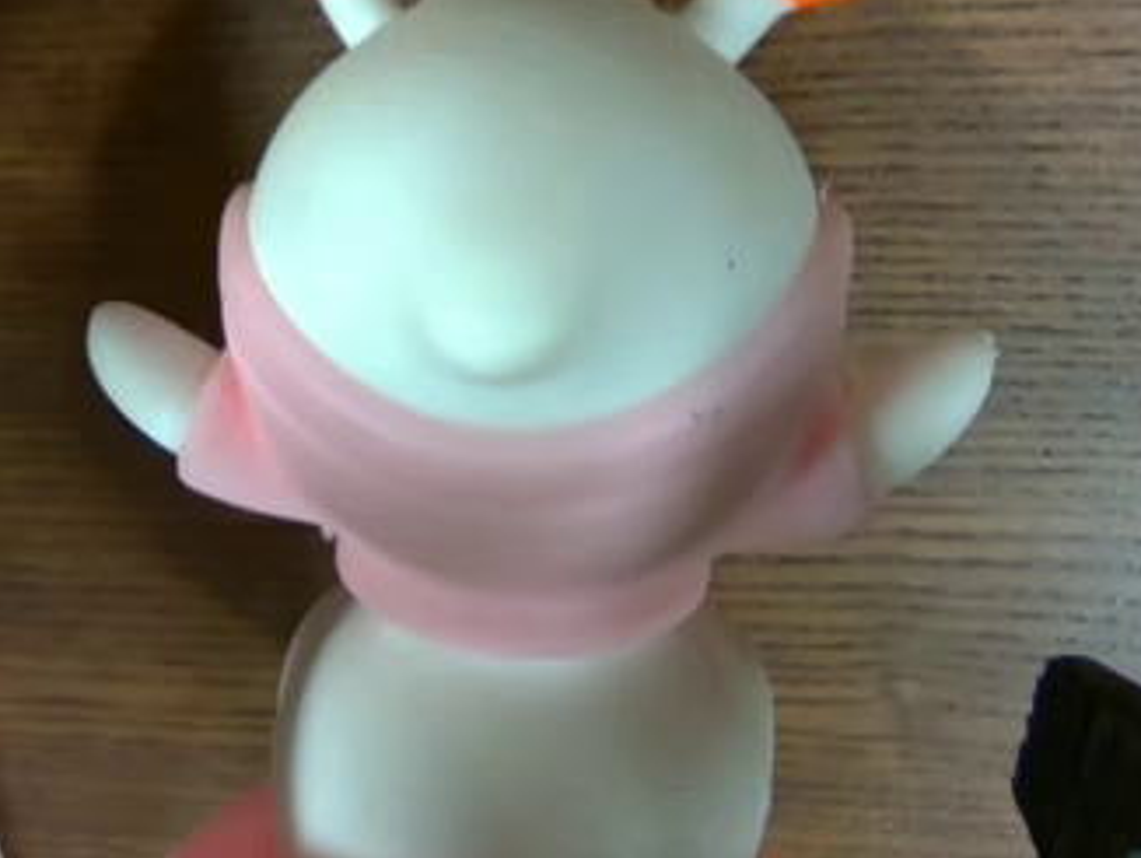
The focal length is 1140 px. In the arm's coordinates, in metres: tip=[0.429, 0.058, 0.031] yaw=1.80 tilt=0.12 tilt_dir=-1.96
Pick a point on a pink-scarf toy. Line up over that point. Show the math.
Pink-scarf toy: pixel (523, 358)
Where the gripper would land: (492, 672)
Gap right in the picture ≈ 0.003 m
Gap up in the picture ≈ 0.035 m
Picture right, in the arm's axes = (cos(yaw), sin(yaw)) = (cos(1.80), sin(1.80)) = (-0.227, 0.974)
Picture up, in the arm's axes = (-sin(yaw), cos(yaw)) = (-0.974, -0.227)
Move = gap right * picture right + gap up * picture up = 0.003 * (-0.227, 0.974) + 0.035 * (-0.974, -0.227) = (-0.035, -0.005) m
Target = tip + move = (0.429, 0.058) + (-0.035, -0.005) = (0.394, 0.053) m
Length of the move = sqrt((-0.035)^2 + (-0.005)^2) = 0.035 m
Lined up before the move (within 0.02 m)? 0.035 >= 0.02, so no
